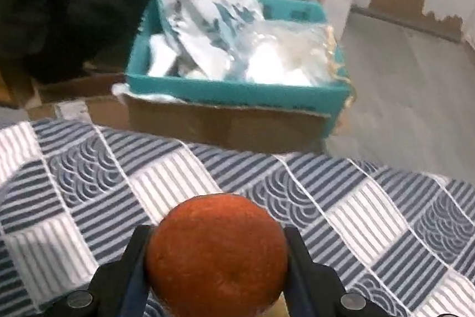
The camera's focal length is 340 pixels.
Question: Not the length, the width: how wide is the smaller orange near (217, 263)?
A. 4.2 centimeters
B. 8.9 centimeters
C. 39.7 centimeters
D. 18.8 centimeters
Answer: A.

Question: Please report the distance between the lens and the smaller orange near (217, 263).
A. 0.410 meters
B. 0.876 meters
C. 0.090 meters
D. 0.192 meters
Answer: C.

